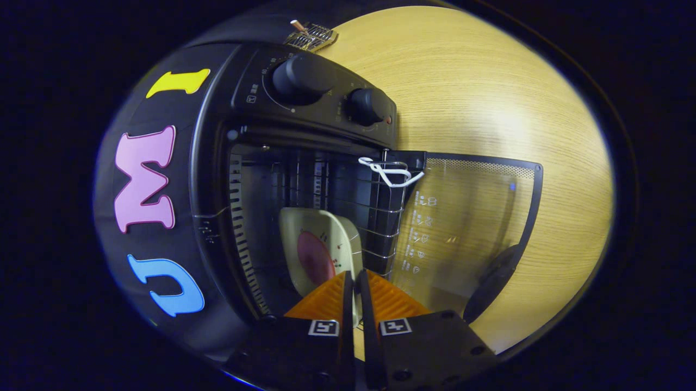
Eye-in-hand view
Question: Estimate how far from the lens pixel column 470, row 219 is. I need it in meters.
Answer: 0.15 m

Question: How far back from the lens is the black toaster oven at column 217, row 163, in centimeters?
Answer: 8 cm

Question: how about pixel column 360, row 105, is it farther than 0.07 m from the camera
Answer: Yes

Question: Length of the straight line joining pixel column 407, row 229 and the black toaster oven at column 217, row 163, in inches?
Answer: 8 in

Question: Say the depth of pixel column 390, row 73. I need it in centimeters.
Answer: 18 cm

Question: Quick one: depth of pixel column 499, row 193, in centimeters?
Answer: 13 cm

